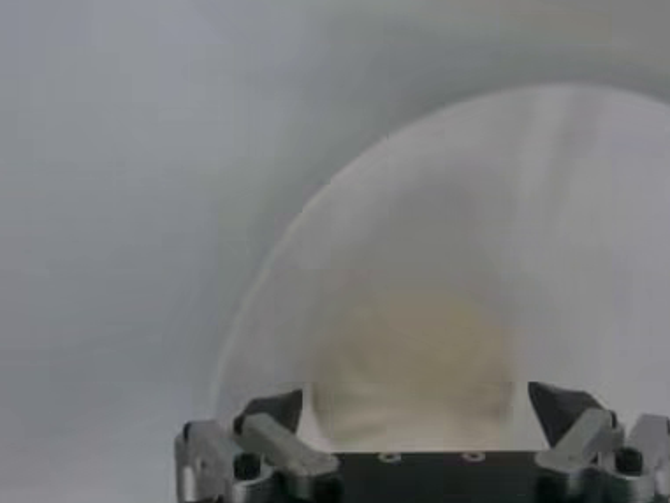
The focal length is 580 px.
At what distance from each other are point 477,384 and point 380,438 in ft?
0.16

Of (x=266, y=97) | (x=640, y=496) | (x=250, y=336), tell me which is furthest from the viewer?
(x=266, y=97)

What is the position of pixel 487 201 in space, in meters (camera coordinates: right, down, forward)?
(0.064, -0.021, 0.238)

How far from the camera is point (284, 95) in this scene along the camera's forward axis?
0.24 metres

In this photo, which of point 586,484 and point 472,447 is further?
point 472,447

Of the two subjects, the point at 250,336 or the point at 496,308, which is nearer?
the point at 250,336

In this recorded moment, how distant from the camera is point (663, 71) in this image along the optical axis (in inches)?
10.47

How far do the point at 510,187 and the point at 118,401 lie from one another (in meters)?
0.18

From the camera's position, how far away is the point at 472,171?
0.761ft

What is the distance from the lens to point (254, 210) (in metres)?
0.24

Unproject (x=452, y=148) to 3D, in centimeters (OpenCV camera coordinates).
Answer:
(4.7, -4.0, 22.6)

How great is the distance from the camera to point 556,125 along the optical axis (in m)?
0.23

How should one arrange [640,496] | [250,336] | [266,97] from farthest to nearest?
[266,97] > [250,336] > [640,496]

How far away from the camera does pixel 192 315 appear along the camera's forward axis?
236 mm

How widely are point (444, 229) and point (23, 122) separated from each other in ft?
0.55

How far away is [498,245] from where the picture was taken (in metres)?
0.24

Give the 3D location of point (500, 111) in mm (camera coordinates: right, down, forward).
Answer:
(65, -55, 224)

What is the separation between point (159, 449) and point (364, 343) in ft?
0.30

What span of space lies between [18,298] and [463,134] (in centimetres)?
18.1

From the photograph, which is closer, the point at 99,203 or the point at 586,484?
the point at 586,484

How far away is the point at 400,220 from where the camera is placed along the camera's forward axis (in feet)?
0.76

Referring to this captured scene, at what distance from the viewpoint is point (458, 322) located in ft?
0.80
